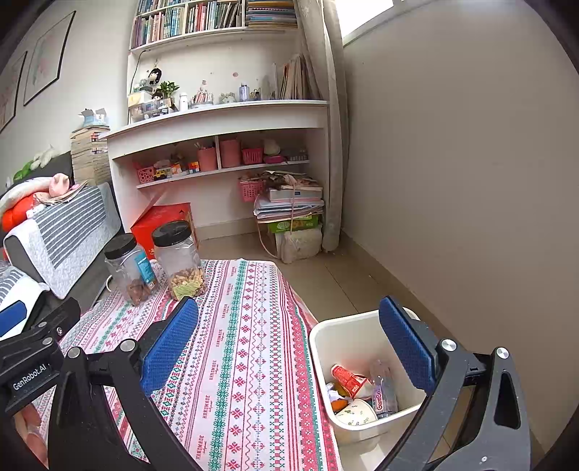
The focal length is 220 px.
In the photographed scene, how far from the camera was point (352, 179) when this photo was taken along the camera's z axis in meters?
1.027

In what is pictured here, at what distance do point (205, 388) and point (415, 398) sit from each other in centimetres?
42.1

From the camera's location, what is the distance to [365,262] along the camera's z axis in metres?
0.992

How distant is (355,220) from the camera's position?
1.052 m

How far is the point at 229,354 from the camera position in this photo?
1.121ft

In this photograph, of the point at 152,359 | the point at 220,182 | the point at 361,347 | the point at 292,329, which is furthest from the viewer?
the point at 220,182

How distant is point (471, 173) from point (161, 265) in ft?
2.587

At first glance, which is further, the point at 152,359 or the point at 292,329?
the point at 292,329

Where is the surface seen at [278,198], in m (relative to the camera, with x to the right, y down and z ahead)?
(-0.053, -0.175, 1.016)

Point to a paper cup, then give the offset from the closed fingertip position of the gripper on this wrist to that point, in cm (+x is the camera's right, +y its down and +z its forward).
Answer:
(356, 411), offset (13.0, 30.8, 19.7)

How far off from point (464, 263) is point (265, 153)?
103.3 centimetres

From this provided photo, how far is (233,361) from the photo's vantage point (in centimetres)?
33.0

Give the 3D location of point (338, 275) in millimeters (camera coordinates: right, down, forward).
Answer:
(216, 172, 983)

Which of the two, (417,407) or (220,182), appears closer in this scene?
(417,407)

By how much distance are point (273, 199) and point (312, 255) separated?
1.121ft

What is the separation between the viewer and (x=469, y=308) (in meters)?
0.447

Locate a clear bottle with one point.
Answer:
(383, 391)

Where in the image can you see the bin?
(322,348)

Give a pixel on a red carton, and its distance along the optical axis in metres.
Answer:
(347, 379), 0.417 metres

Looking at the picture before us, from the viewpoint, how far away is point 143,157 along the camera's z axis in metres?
1.016

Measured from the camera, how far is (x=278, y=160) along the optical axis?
112.8 cm
